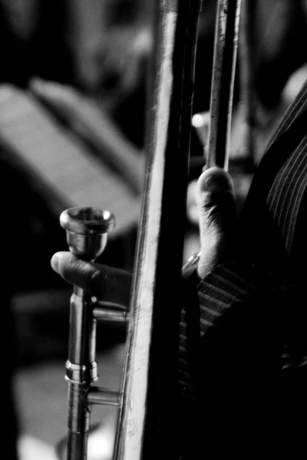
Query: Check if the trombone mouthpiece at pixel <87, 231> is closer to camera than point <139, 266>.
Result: no
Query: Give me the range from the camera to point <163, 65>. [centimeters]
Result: 58.2
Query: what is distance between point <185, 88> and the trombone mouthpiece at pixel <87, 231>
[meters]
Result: 0.150
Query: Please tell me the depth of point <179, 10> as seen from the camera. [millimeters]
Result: 575
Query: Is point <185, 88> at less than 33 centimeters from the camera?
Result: no
